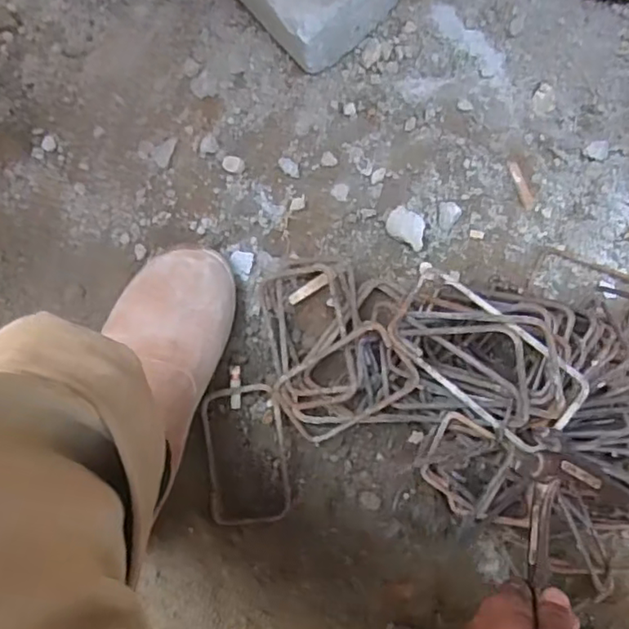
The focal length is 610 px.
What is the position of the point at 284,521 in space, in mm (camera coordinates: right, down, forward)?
(-27, 188, 556)

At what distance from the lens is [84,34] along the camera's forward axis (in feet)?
1.817

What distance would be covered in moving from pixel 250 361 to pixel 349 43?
301 millimetres

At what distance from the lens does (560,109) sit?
1.833ft

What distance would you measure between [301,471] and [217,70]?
1.225 feet

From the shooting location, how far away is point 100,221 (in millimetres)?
543

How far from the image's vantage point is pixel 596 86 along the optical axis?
56.1cm

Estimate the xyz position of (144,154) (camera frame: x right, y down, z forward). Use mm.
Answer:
(-152, -143, 547)

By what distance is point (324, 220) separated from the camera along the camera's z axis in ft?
1.838

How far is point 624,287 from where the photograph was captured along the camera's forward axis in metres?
0.558

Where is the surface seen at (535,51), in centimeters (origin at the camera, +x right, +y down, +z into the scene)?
(20.2, -24.1, 55.8)

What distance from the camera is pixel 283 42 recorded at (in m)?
0.556

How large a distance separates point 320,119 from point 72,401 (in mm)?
394

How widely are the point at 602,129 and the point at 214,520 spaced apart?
1.638ft

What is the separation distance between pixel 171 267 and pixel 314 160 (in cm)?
16.7

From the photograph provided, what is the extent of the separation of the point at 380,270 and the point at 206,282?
0.162 meters

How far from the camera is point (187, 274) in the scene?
496mm

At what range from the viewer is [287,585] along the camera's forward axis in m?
0.553
